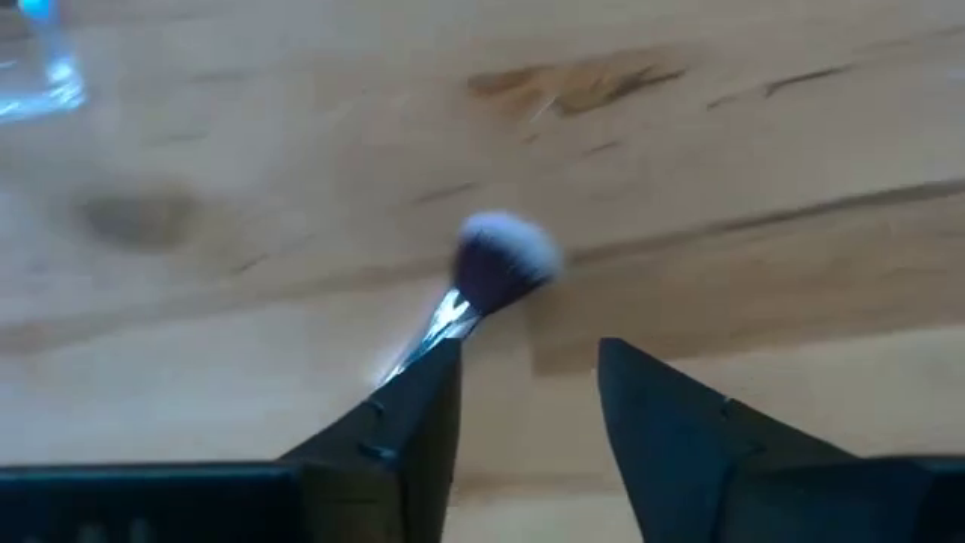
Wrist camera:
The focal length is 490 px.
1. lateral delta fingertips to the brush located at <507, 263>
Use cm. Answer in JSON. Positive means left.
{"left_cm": 0.7}
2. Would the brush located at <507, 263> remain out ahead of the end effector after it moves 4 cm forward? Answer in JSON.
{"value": false}
